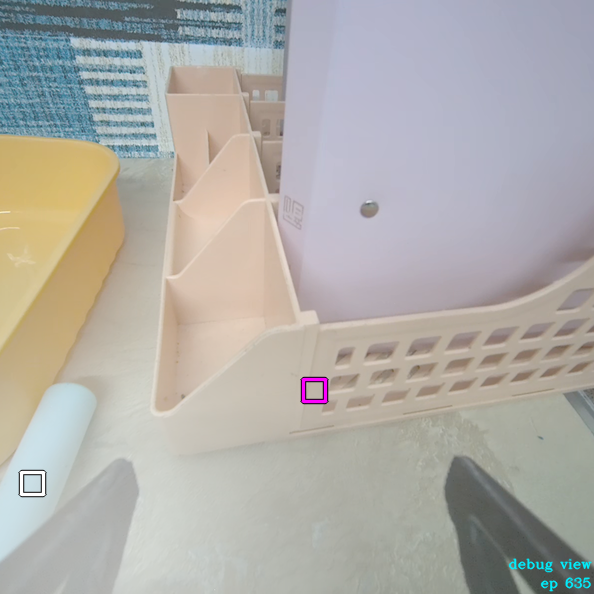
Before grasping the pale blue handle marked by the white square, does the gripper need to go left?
yes
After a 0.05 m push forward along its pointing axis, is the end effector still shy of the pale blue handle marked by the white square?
no
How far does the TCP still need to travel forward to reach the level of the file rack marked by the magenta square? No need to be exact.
0.06 m
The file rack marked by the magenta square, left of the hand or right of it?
right
